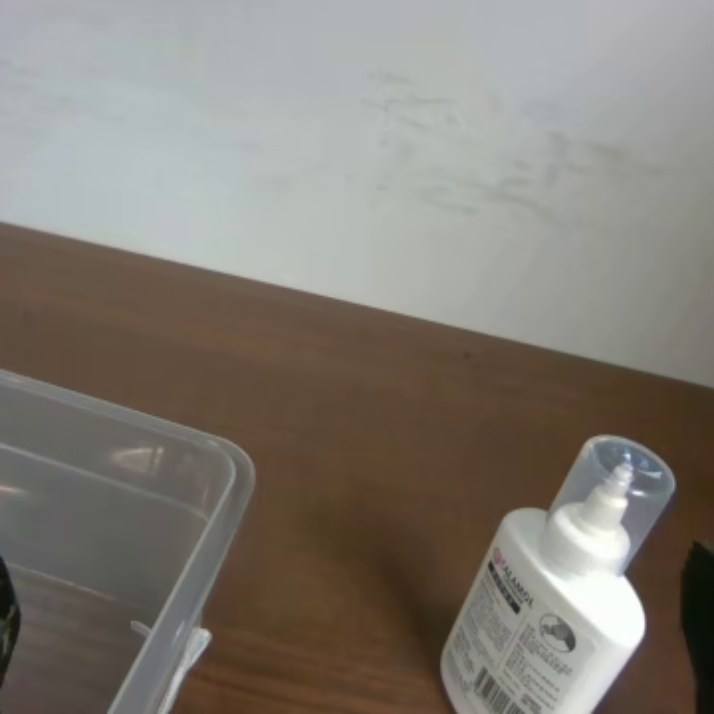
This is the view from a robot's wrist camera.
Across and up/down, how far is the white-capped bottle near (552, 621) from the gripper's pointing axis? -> It's 7.8 cm to the right and 10.3 cm down.
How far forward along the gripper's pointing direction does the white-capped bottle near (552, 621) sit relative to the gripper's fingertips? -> Close to 9.0 cm.
